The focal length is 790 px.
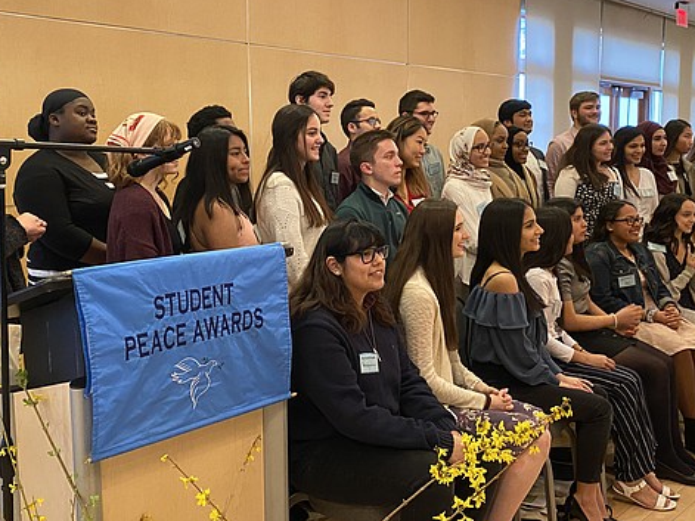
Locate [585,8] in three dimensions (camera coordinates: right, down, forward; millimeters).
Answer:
(2522, -2686, 8484)

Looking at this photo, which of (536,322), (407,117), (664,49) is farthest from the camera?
(664,49)

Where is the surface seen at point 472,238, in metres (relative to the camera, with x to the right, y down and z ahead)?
(0.60, -0.11, 3.80)

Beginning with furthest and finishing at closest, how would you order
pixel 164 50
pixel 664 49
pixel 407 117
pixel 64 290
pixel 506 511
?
pixel 664 49, pixel 164 50, pixel 407 117, pixel 506 511, pixel 64 290

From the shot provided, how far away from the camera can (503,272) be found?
2.84m

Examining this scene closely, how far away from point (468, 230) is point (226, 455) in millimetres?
2213

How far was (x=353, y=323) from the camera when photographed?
2.20 m

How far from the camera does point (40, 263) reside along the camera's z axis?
103 inches

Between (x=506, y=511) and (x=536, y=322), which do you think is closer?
(x=506, y=511)

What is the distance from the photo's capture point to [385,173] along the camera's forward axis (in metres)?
3.13

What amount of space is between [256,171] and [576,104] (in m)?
2.13

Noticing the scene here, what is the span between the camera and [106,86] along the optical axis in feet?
14.2

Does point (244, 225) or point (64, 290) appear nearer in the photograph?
point (64, 290)

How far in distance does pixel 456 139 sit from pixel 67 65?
6.92 ft

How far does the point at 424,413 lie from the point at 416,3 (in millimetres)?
4773

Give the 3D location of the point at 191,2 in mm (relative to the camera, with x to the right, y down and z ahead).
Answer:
(-952, -1572, 4728)

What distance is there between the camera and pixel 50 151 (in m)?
2.53

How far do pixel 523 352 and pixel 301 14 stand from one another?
3.45 meters

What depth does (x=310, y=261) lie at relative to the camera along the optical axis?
2.29 meters

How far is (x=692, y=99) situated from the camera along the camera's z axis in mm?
11083

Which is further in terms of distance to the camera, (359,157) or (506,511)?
(359,157)

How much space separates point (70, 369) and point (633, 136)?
3.91 m

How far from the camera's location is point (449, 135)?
6900 millimetres
